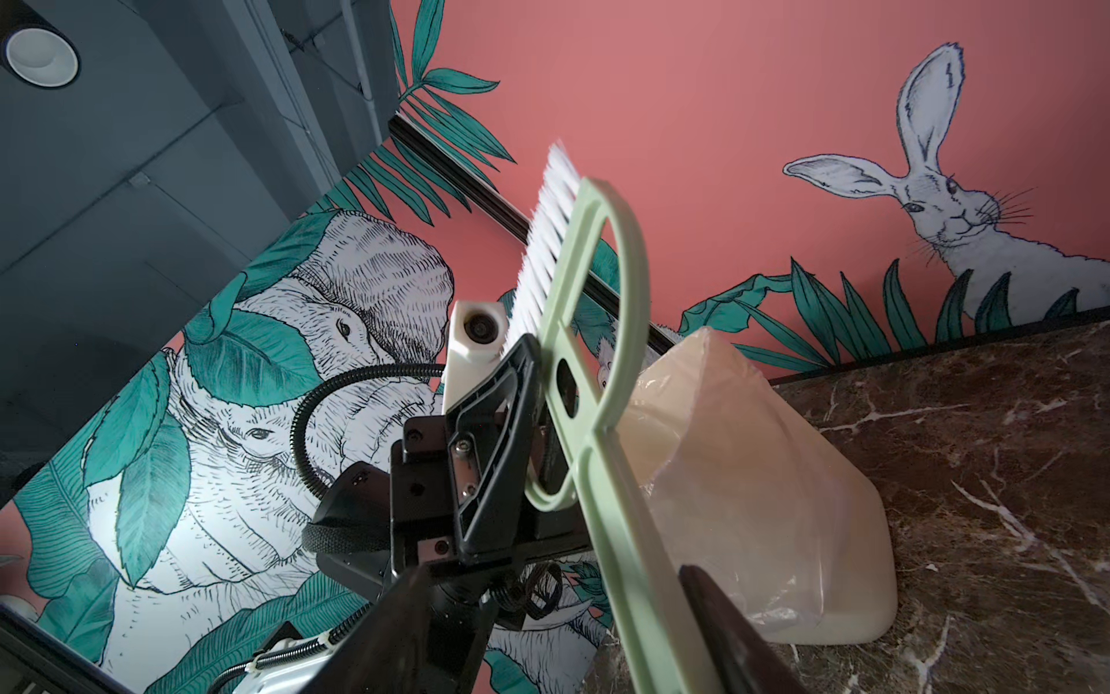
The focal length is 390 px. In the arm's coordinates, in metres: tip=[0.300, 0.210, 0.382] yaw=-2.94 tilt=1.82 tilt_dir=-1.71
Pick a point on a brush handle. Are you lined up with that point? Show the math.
Brush handle: at (631, 571)
Spot straight below the gripper: below the image
Error right in the image: about 0.020 m
Error up in the image: about -0.017 m, after correcting for the viewing angle (in raw pixels, the point is above the landing spot)
Image right, in the arm's axes = (cos(yaw), sin(yaw)) = (cos(-2.94), sin(-2.94)) = (-0.980, -0.200)
Image up, in the arm's axes = (-sin(yaw), cos(yaw)) = (0.200, -0.980)
Move = error right * image right + error up * image up = 0.020 * (-0.980, -0.200) + (-0.017) * (0.200, -0.980) = (-0.023, 0.013) m
Goal = tip + move = (0.300, 0.210) + (-0.023, 0.013) = (0.277, 0.223) m
Length of the move = sqrt((-0.023)^2 + 0.013^2) = 0.026 m
Lined up (within 0.02 m)? 0.026 >= 0.02, so no
